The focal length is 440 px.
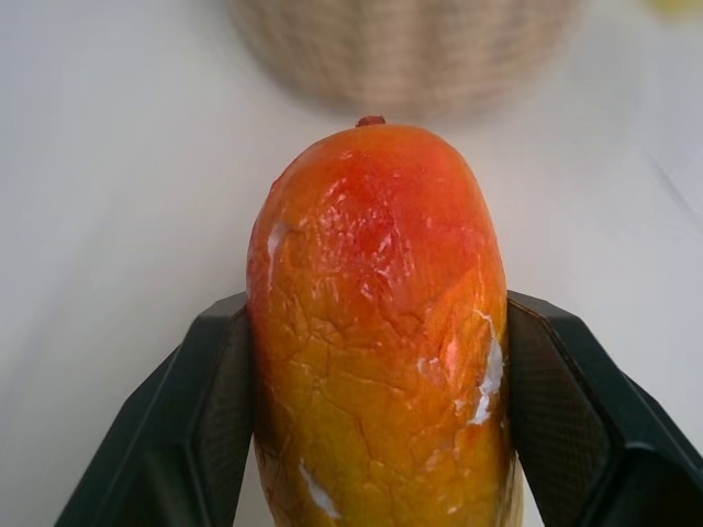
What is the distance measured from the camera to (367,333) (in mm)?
66

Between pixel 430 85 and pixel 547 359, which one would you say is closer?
pixel 547 359

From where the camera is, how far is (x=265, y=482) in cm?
7.7

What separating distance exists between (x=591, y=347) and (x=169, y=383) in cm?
6.2

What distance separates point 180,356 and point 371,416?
29mm

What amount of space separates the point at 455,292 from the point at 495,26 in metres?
0.151

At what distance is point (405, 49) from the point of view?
0.179 m

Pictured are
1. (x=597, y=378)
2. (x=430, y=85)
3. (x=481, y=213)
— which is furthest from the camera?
(x=430, y=85)

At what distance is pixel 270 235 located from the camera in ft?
0.245

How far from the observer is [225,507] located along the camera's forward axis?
0.207 ft

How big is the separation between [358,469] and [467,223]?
0.044 metres

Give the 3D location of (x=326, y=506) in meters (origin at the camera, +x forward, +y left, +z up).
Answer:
(0.065, 0.003, -0.037)

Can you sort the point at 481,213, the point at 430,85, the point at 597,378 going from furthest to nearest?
the point at 430,85
the point at 481,213
the point at 597,378

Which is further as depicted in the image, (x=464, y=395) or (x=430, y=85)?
(x=430, y=85)

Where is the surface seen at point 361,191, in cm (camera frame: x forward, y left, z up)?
(7.2, -0.3, 1.2)

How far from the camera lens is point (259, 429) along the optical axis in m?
0.076

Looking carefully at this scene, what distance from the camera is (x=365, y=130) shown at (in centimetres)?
8.2

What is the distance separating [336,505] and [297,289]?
33 millimetres

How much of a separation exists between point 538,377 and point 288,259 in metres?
0.045

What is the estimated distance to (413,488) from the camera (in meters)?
0.062

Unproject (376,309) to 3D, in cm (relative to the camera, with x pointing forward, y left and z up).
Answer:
(6.7, -0.5, -0.7)

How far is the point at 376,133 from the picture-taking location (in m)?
0.080
